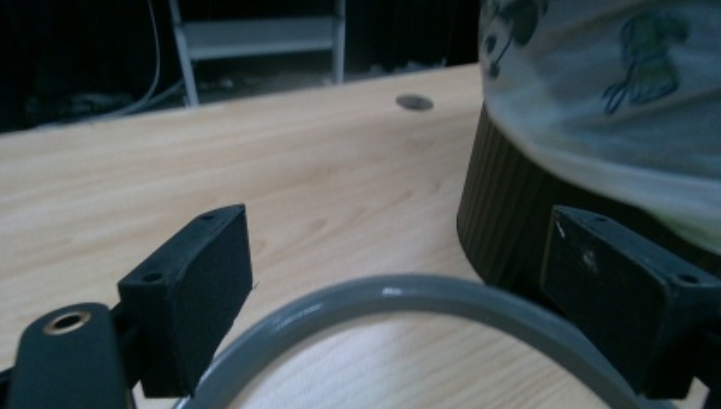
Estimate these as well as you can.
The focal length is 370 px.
The point at x=172, y=24 appears at a camera distance of one hundred forty-eight centimetres.
From the viewpoint of this photo, the point at x=127, y=122 is thirty-eight centimetres away.
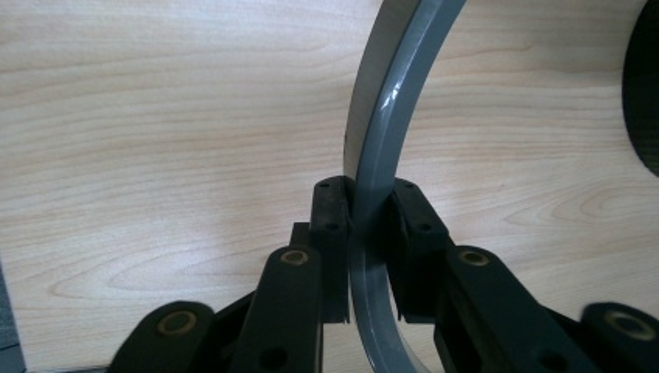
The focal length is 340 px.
The point at x=628, y=221 appears at a camera distance of thirty centimetres.
From the viewpoint of this photo, the wood grain @ x=156, y=140 is nineteen centimetres away.
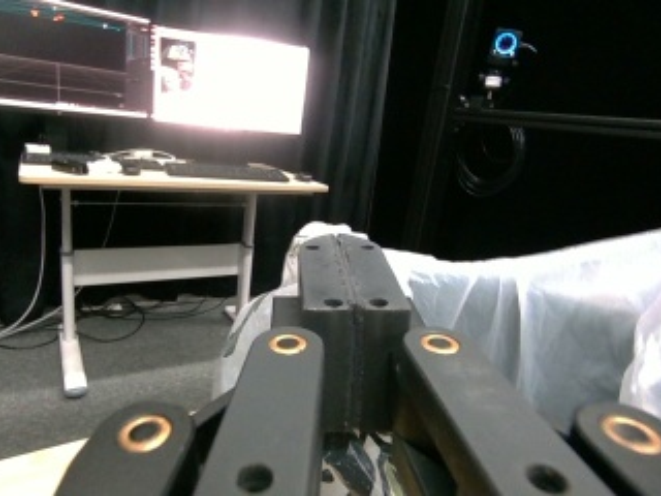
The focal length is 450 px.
The point at x=83, y=79 appears at a camera distance of one hundred forty-seven centimetres.
From the viewpoint of this photo, the point at x=124, y=246 is one hundred eighty-eight centimetres away.
